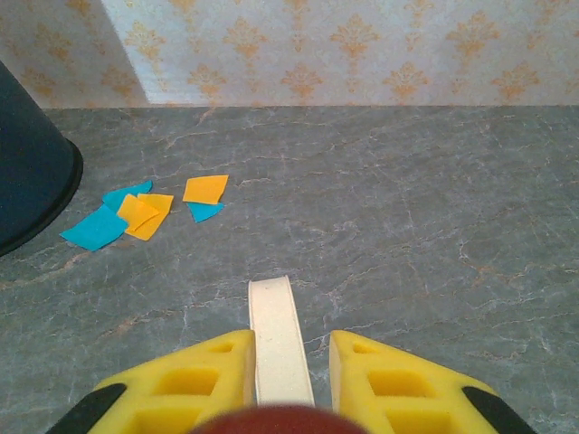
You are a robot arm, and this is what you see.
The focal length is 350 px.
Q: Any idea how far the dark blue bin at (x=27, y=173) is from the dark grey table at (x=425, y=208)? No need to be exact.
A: 18 inches.
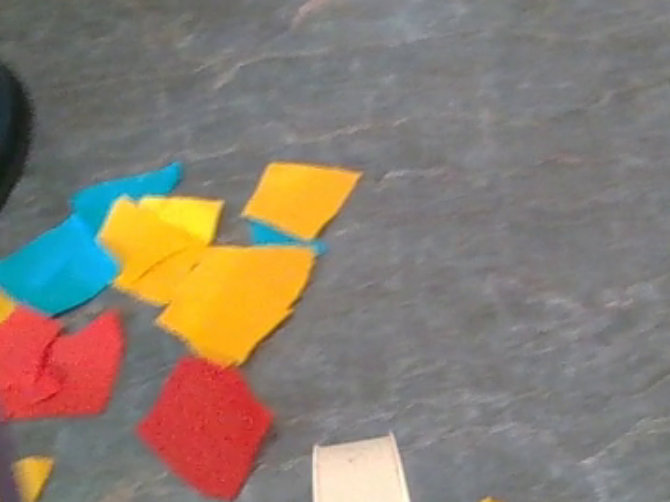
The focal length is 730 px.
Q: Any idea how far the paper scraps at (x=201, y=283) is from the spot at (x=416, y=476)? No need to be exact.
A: 6 inches.
